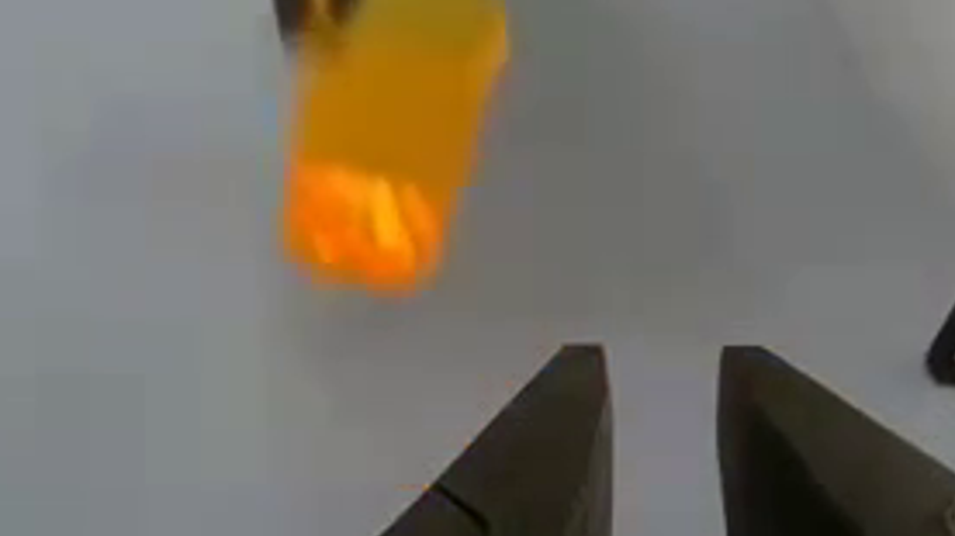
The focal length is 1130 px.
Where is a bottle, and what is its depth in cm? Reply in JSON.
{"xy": [389, 122], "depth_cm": 23.8}
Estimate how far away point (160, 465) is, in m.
0.263
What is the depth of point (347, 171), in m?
0.243
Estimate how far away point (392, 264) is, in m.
0.251
